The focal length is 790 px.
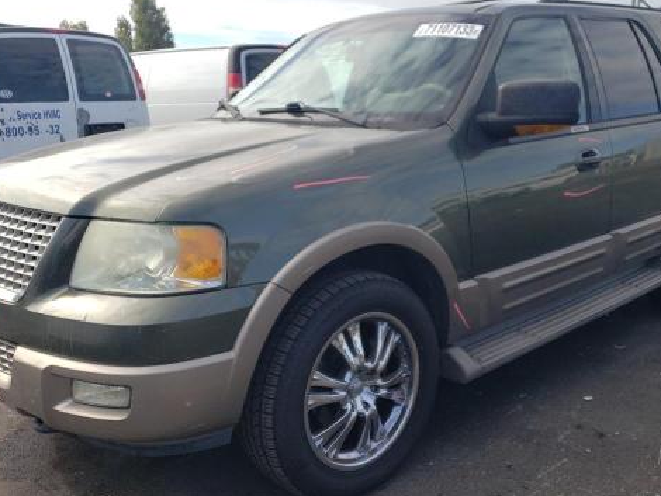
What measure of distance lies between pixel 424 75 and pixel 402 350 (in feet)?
4.13

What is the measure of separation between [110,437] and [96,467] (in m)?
0.83

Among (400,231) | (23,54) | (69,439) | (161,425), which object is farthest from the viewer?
(23,54)

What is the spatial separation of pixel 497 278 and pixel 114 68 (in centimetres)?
549

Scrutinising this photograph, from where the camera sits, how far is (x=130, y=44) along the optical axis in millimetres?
52573

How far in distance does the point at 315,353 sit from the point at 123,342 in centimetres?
66

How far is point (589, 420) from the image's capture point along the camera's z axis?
3557 mm

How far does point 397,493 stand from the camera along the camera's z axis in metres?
3.01

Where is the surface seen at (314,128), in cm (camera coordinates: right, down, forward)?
(-7, -52, 345)

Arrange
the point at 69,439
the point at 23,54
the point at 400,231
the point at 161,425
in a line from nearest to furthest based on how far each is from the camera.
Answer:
the point at 161,425 → the point at 400,231 → the point at 69,439 → the point at 23,54

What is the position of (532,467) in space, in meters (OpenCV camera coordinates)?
(0.80, 0.87, 3.16)

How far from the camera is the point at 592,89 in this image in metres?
4.05

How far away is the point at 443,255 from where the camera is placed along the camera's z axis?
316cm

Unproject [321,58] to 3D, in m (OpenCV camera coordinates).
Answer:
(-0.05, -0.99, 4.10)

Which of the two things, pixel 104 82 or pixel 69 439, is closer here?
pixel 69 439

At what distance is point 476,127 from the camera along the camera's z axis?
3.34 m

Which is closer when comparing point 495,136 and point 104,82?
point 495,136

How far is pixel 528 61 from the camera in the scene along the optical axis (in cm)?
375

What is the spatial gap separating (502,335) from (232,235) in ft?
5.10

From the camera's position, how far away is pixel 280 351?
2681mm

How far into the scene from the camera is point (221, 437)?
2641mm

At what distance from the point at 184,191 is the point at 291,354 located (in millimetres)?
651

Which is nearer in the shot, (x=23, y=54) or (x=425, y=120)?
(x=425, y=120)
